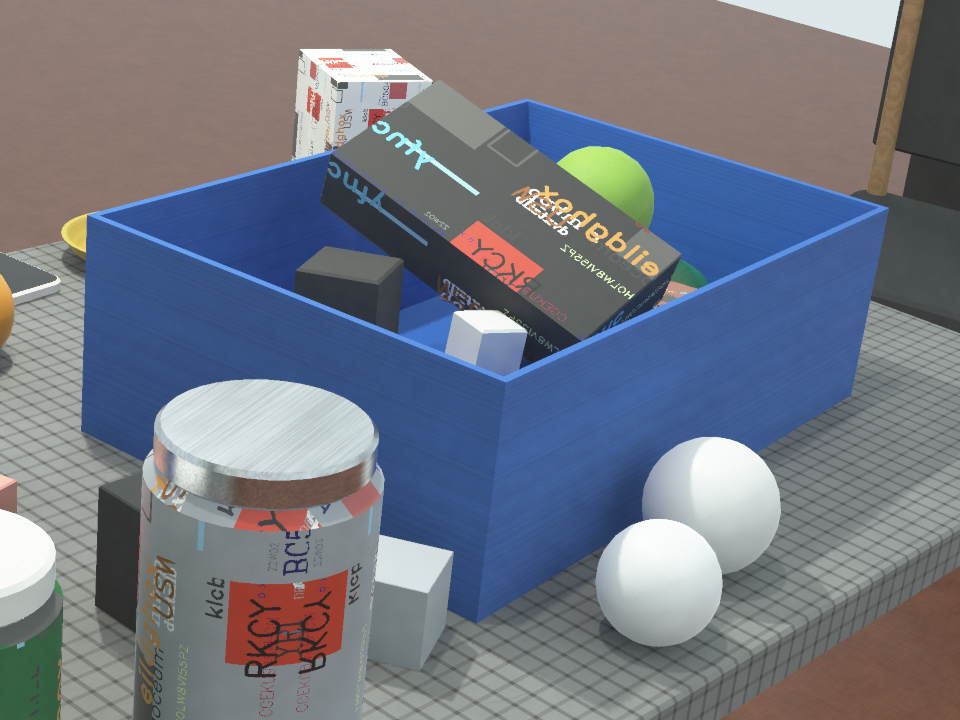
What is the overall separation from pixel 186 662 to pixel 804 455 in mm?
482

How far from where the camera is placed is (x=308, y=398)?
27.56 inches

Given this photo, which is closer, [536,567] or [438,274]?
[536,567]

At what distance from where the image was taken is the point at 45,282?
3.765ft

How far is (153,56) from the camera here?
185.37 inches

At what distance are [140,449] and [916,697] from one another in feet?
5.244

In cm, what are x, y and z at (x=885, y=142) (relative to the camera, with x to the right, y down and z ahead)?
(57.3, -30.8, 266.9)

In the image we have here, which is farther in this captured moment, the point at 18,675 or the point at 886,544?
the point at 886,544

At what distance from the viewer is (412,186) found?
0.971 meters

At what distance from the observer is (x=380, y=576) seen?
0.805 meters

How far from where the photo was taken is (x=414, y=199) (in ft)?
3.167

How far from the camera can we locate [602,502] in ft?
3.009

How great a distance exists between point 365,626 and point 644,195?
442mm

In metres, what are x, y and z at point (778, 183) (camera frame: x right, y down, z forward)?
(0.179, -0.106, 1.130)

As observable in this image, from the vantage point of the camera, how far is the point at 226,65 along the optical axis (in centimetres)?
470.4

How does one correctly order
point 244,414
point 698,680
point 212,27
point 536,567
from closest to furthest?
point 244,414 < point 698,680 < point 536,567 < point 212,27

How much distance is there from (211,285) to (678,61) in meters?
4.475

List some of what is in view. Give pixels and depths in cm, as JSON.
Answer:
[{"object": "jar", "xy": [257, 555], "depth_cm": 64.9}]
